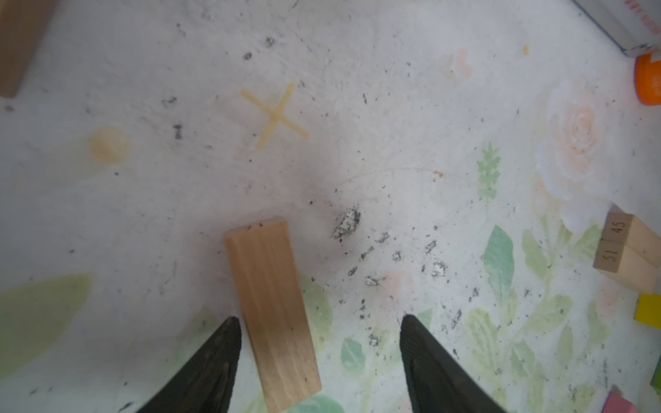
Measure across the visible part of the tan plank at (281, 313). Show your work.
Physical size ≈ 2.4 cm
Edges: (246, 323), (304, 308)
Size in pixels = √((304 − 246)² + (323 − 308)²) = 60 px
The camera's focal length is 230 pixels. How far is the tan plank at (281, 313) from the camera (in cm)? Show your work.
Distance = focal length × physical size ÷ size in pixels = 230 × 2.4 ÷ 60 = 9.2 cm
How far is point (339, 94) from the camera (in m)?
0.11
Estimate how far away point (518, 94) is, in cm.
15.8
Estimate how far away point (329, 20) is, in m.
0.11
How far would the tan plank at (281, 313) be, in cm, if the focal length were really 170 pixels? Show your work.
Distance = focal length × physical size ÷ size in pixels = 170 × 2.4 ÷ 60 = 6.8 cm
